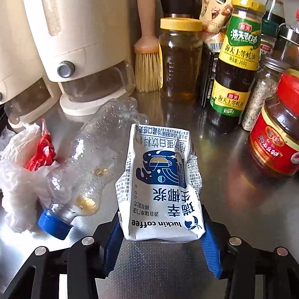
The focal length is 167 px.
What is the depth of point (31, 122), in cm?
25.7
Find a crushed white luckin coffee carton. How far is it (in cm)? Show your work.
Location: (160, 185)
Endpoints: (116, 188), (190, 179)
Apparent size = √((190 - 116)² + (188 - 179)²) = 75 px
Physical size ≈ 5.0 cm
Distance = focal length × physical size / apparent size = 167 × 5.0 / 75 = 11.1 cm
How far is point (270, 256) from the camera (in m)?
0.064
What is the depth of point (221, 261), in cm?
6.6
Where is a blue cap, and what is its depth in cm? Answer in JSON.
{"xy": [54, 225], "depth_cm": 11.2}
